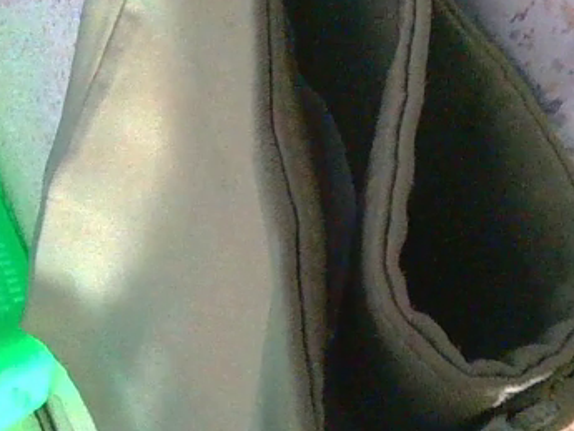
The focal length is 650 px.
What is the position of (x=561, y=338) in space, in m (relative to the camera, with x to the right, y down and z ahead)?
(0.038, 0.017, 0.086)

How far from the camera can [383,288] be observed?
0.288ft

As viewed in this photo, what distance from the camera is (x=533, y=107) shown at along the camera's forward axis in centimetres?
9.7

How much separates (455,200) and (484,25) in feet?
0.099

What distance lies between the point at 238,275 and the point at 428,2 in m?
0.119

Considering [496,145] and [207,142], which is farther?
[207,142]

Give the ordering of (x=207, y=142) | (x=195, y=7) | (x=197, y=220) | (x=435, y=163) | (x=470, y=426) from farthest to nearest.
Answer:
(x=197, y=220)
(x=207, y=142)
(x=195, y=7)
(x=435, y=163)
(x=470, y=426)

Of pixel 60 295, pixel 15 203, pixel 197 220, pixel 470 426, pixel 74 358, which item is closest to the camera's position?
pixel 470 426

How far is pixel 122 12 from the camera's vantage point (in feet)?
0.633

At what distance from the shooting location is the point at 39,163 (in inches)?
15.85

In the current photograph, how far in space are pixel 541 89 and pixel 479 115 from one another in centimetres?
1.1

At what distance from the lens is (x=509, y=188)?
102 millimetres

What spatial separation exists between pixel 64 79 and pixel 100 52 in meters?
0.112

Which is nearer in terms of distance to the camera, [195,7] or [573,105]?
[573,105]

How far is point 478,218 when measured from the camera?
10.8 cm

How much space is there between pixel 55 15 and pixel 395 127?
24.7 centimetres

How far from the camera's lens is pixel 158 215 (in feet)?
0.778

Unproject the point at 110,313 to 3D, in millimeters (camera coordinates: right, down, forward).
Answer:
(-82, 46, 313)

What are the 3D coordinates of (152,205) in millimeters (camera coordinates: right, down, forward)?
(-47, -3, 238)

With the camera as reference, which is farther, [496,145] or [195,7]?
[195,7]

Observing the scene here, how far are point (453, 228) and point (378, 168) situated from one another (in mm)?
25

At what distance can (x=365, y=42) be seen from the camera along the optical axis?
11.8 cm

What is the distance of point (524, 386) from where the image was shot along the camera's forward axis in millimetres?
82
